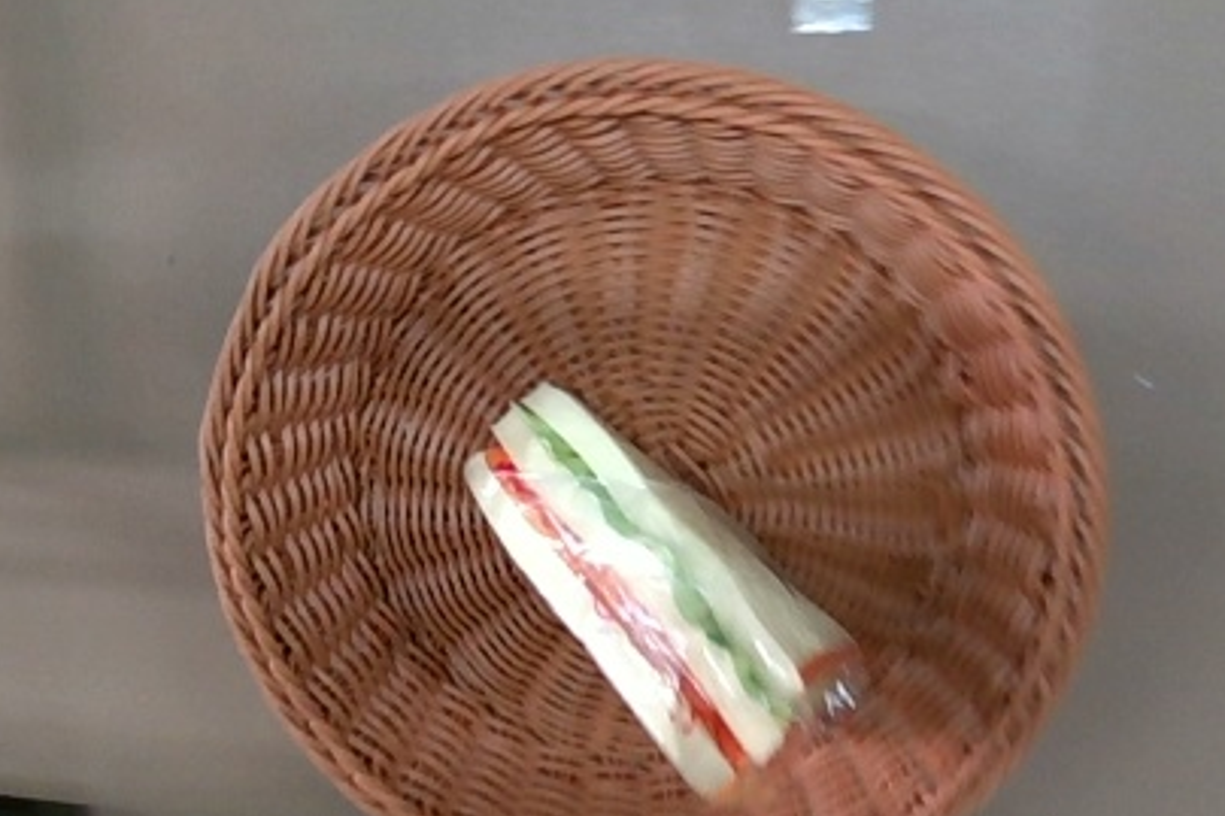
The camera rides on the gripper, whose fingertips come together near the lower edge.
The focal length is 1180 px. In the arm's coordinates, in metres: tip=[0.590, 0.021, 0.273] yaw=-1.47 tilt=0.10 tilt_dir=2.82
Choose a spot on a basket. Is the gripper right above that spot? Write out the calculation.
Basket: at (359, 344)
Where the gripper would land: (717, 384)
Offset right in the picture ≈ -0.123 m
Offset up in the picture ≈ 0.015 m
Picture right, in the arm's axes = (cos(yaw), sin(yaw)) = (cos(-1.47), sin(-1.47)) = (0.101, -0.995)
Picture up, in the arm's axes = (-sin(yaw), cos(yaw)) = (0.995, 0.101)
Move = offset right × picture right + offset up × picture up = -0.123 × (0.101, -0.995) + 0.015 × (0.995, 0.101) = (0.003, 0.124) m
Target = tip + move = (0.590, 0.021) + (0.003, 0.124) = (0.593, 0.145) m
Distance to move = √(0.003² + 0.124²) = 0.124 m
Lined up (within 0.02 m)? 0.124 ≥ 0.02, so no
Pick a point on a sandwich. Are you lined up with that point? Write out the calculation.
Sandwich: at (662, 629)
Where the gripper would land: (717, 384)
Offset right in the picture ≈ -0.012 m
Offset up in the picture ≈ -0.054 m
Picture right, in the arm's axes = (cos(yaw), sin(yaw)) = (cos(-1.47), sin(-1.47)) = (0.101, -0.995)
Picture up, in the arm's axes = (-sin(yaw), cos(yaw)) = (0.995, 0.101)
Move = offset right × picture right + offset up × picture up = -0.012 × (0.101, -0.995) + (-0.054) × (0.995, 0.101) = (-0.055, 0.006) m
Target = tip + move = (0.590, 0.021) + (-0.055, 0.006) = (0.535, 0.027) m
Distance to move = √((-0.055)² + 0.006²) = 0.055 m
Lined up (within 0.02 m)? 0.055 ≥ 0.02, so no
